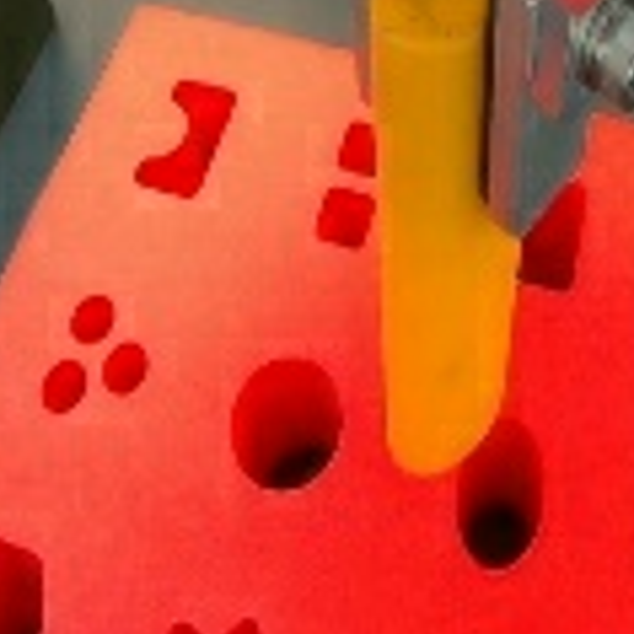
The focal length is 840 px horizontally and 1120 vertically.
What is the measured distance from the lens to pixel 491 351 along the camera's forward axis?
0.179 metres

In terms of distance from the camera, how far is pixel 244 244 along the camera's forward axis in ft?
0.977

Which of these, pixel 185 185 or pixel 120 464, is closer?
pixel 120 464

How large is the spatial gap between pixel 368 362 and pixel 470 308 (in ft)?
0.361

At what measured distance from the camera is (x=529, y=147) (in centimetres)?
12.7

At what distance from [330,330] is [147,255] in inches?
2.75

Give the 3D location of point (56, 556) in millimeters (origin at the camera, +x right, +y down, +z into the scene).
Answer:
(-76, 53, 260)

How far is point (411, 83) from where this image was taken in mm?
128

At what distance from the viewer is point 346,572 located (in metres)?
0.245

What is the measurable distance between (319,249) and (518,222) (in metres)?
0.161

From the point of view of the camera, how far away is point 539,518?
24.9 cm

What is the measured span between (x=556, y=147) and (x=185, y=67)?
0.231 metres

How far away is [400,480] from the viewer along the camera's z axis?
0.254 meters

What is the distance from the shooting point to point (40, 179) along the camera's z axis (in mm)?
392

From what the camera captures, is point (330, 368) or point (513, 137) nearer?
point (513, 137)

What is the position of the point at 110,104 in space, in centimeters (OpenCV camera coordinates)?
(-7.9, -6.2, 33.4)

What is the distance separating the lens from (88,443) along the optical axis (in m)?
0.274

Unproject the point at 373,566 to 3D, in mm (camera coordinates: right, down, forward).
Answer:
(17, 54, 245)

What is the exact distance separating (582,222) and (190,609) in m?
0.166

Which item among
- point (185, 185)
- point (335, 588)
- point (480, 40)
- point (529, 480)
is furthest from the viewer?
point (185, 185)

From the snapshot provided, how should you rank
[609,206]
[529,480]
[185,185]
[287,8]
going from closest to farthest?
1. [529,480]
2. [609,206]
3. [185,185]
4. [287,8]

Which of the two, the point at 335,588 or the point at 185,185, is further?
the point at 185,185

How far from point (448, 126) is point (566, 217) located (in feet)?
0.602
